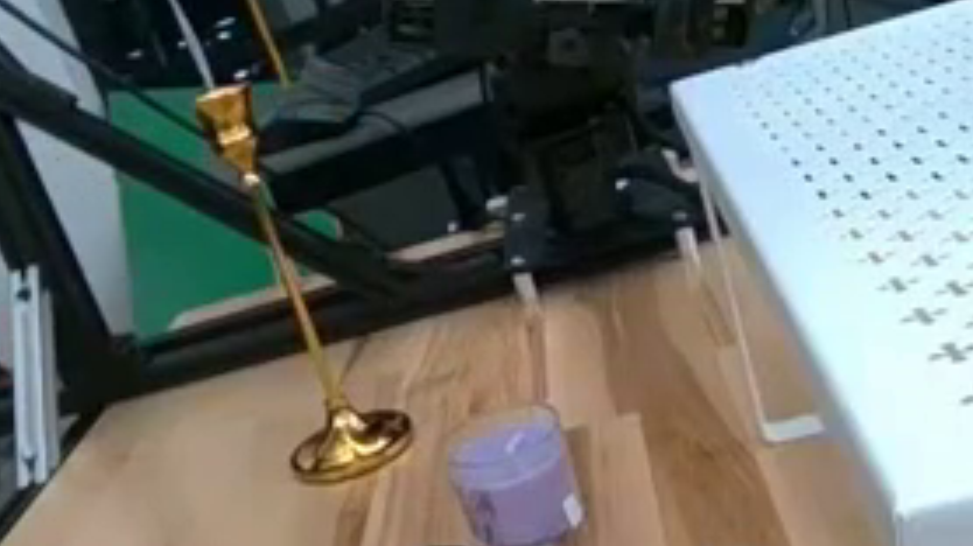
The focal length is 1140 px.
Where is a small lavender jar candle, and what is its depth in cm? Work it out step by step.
Location: (512, 467)
Edge pixels: (495, 414), (532, 545)
Span in pixels = √((532 - 495)² + (545 - 414)²) = 136 px
Actual span ≈ 5.8 cm
Distance from the camera = focal length · actual span / span in pixels = 1140 · 5.8 / 136 = 48.6 cm
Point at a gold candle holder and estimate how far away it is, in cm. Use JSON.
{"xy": [355, 446], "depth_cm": 59.8}
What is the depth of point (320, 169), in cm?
115.5
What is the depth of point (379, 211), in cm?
106.6
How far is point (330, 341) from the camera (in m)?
0.784
